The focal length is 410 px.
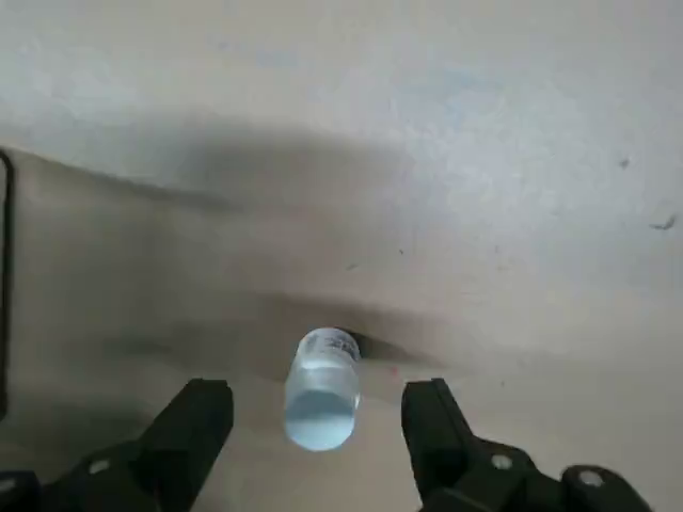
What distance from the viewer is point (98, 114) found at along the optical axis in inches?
7.65

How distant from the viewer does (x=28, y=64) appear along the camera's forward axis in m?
0.190

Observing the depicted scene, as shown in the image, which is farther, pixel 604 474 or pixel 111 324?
pixel 111 324

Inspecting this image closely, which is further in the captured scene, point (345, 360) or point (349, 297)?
point (349, 297)

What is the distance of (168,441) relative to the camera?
100 millimetres

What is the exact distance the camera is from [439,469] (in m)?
0.100

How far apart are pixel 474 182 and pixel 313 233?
81 millimetres

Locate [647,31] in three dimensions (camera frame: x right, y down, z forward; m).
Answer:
(0.131, -0.099, 0.178)

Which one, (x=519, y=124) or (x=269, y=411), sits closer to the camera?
(x=519, y=124)

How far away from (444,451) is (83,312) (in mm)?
203

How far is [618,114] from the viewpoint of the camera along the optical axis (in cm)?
18.6

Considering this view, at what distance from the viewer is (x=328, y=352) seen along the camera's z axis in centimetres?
18.6

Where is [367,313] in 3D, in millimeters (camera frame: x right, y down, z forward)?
(12, 27, 212)

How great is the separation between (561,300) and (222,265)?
0.565ft

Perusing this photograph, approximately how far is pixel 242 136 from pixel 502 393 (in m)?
0.187

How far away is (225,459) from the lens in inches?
9.30

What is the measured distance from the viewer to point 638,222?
196 mm
